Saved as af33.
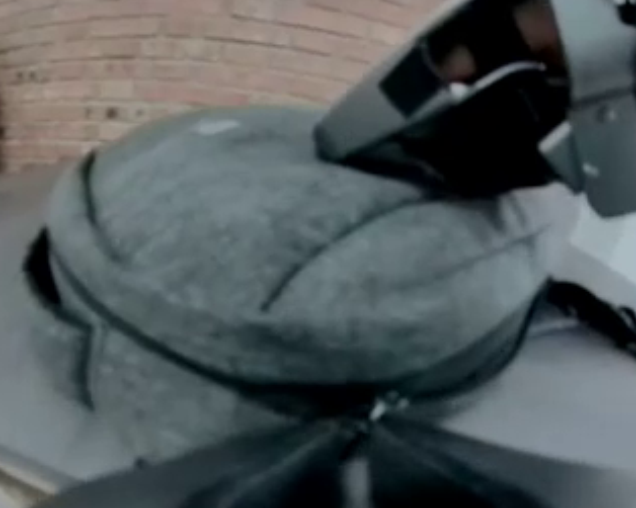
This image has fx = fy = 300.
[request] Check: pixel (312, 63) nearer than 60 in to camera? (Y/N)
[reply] Y.
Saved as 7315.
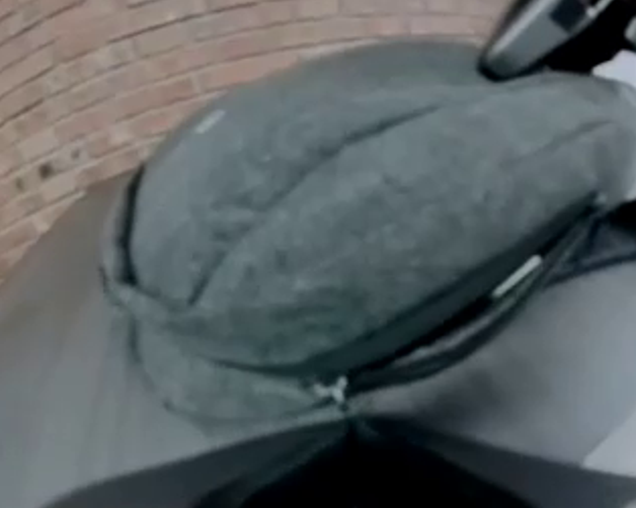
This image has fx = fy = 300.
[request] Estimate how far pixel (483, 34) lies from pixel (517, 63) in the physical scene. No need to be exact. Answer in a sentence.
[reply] Pixel (517, 63) and pixel (483, 34) sit about 35 in from each other.
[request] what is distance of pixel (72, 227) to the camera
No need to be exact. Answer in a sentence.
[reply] Measured from the camera, pixel (72, 227) is 17 in away.
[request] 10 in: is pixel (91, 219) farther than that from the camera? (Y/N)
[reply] Y.
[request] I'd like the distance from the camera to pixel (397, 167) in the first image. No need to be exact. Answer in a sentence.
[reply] Pixel (397, 167) in the first image sits 6 in from the camera.
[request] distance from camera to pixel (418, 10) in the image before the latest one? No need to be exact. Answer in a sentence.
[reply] The camera is separated from pixel (418, 10) in the image before the latest one by 26 in.
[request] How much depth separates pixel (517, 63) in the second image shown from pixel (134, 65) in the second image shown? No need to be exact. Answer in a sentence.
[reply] From the camera, pixel (134, 65) in the second image shown is more distant than pixel (517, 63) in the second image shown by 17 in.
